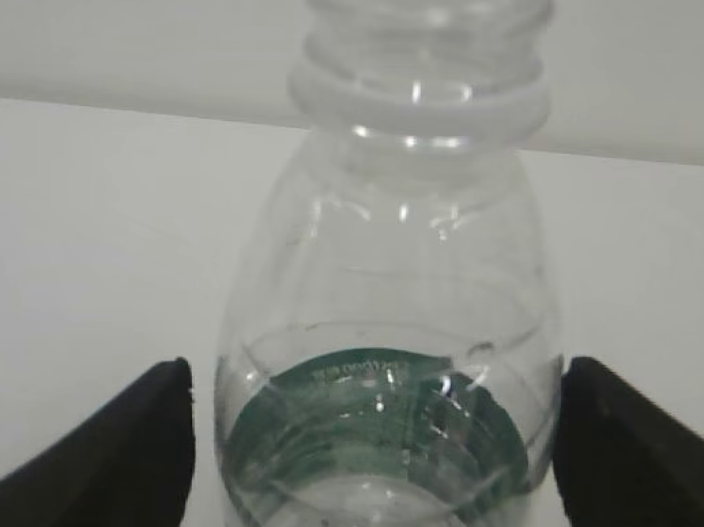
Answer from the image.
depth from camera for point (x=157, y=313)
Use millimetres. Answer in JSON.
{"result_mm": 277}

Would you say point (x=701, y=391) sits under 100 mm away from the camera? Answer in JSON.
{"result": false}

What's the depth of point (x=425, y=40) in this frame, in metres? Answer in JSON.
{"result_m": 0.410}

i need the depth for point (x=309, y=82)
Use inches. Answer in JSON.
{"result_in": 17.1}

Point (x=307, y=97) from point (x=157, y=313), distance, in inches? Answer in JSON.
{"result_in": 8.5}

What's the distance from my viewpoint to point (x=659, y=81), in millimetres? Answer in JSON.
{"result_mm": 412}

